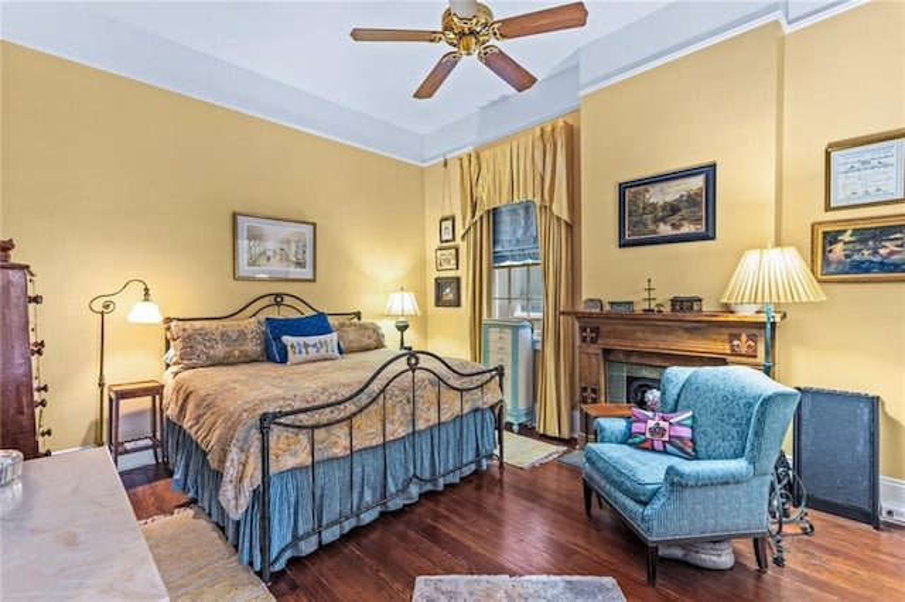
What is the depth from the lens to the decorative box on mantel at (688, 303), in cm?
323.4
